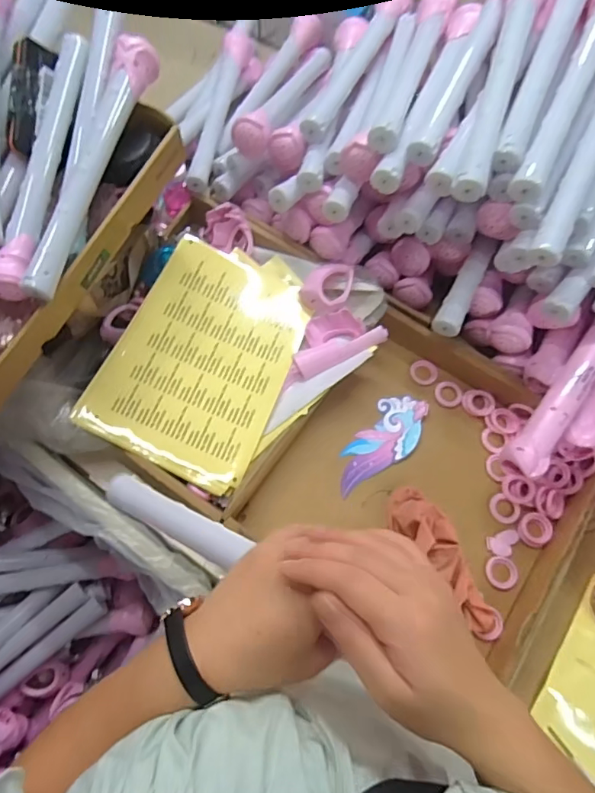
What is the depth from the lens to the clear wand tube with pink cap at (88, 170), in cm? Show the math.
Edge pixels: (144, 38), (40, 300)
True size across the view ~ 29.9 cm
Apparent size = sqrt((144 - 40)**2 + (300 - 38)**2) = 282 px
Focal length ~ 500 px
Depth = focal length * true size / apparent size = 500 * 29.9 / 282 = 53.0 cm
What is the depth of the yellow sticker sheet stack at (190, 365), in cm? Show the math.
Edge pixels: (275, 258), (168, 472)
True size across the view ~ 31.9 cm
Apparent size = sqrt((275 - 168)**2 + (472 - 258)**2) = 239 px
Depth = focal length * true size / apparent size = 500 * 31.9 / 239 = 66.7 cm
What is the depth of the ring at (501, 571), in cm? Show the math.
Edge pixels: (501, 556), (501, 591)
True size across the view ~ 4.2 cm
Apparent size = 591 - 556 = 35 px
Depth = focal length * true size / apparent size = 500 * 4.2 / 35 = 60.0 cm
